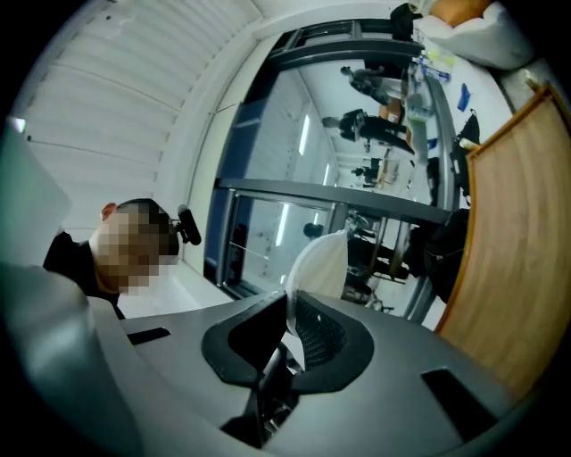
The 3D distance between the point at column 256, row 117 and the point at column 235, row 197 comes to 40 inches.
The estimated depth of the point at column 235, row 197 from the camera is 39 inches.
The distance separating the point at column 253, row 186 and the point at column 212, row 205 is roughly 19 inches.
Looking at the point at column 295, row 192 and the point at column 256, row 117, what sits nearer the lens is the point at column 295, row 192.
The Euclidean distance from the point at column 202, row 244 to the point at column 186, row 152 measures 39 inches.
